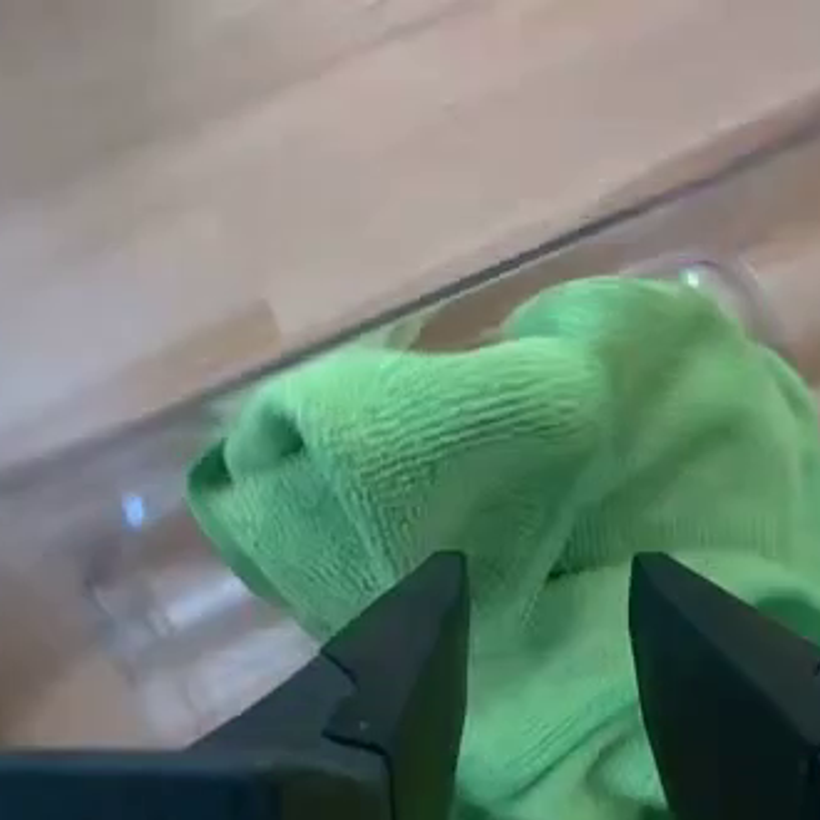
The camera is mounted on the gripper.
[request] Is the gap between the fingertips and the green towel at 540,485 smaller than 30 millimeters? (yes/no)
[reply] no
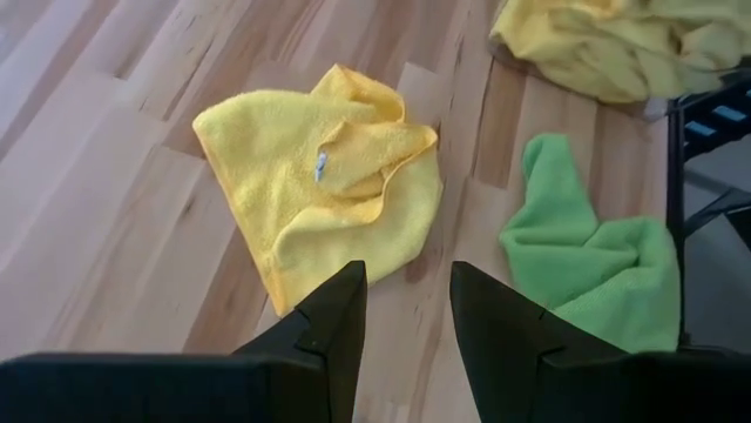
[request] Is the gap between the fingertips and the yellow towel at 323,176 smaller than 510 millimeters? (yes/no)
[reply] yes
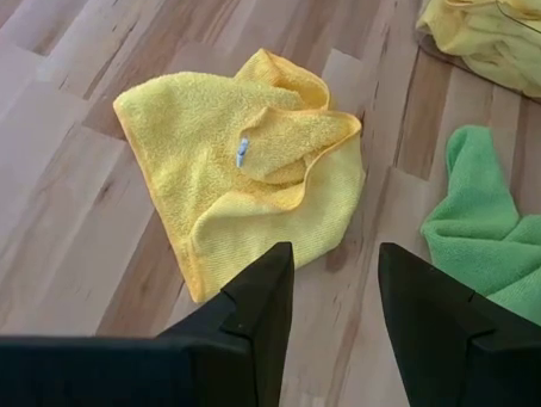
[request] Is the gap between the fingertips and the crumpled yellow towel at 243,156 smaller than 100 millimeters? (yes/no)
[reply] no
